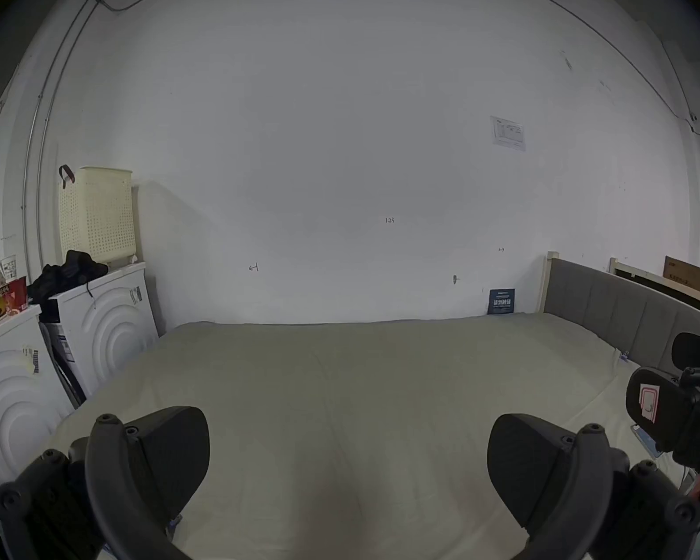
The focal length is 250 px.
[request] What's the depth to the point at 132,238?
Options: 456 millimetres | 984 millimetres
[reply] 984 millimetres
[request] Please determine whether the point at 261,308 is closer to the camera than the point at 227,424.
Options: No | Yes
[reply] No
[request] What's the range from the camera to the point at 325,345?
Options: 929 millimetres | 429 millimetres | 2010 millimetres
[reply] 929 millimetres
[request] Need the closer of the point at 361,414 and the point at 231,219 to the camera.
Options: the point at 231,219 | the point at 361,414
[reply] the point at 361,414
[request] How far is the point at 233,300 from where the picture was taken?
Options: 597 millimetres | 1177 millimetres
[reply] 1177 millimetres
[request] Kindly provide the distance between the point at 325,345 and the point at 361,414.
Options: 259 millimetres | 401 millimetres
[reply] 401 millimetres
